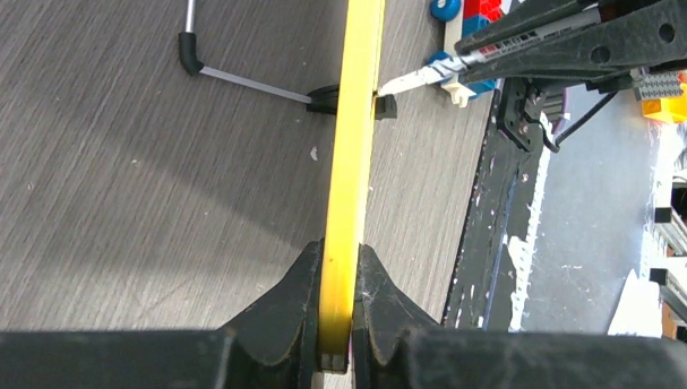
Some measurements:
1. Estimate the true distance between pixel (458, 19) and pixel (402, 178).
6.5in
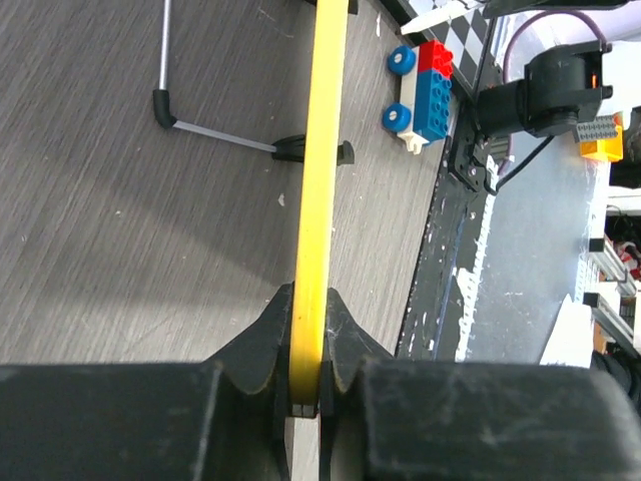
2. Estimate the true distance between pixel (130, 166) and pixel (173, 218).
1.7in
